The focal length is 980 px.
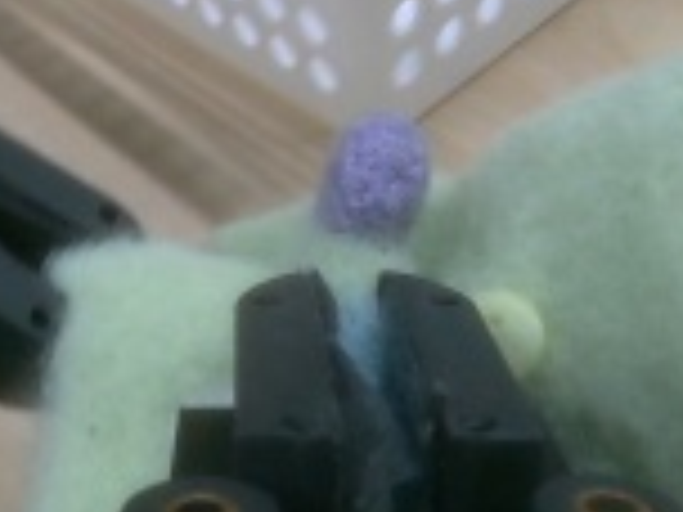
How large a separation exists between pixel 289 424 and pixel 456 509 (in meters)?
0.01

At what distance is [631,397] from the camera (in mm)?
121

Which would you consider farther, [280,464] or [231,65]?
[231,65]

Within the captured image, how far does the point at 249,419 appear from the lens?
2.96 inches

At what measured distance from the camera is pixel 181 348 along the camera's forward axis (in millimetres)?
113

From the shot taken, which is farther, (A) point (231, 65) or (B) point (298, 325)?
(A) point (231, 65)

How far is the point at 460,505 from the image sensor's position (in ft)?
0.24

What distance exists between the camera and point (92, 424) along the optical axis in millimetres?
109

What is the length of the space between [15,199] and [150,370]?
1.42 inches

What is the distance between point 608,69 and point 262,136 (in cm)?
9.3

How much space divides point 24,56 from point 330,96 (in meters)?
0.11

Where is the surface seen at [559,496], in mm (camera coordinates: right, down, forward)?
(16, 17, 72)

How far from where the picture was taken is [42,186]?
0.13 metres

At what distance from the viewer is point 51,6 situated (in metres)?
0.32

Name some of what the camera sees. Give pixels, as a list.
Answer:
- purple nose (375,168)

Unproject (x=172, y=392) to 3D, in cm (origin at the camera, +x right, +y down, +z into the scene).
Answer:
(-1.9, 1.5, 10.9)

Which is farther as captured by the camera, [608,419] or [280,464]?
[608,419]

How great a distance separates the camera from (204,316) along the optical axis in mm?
116
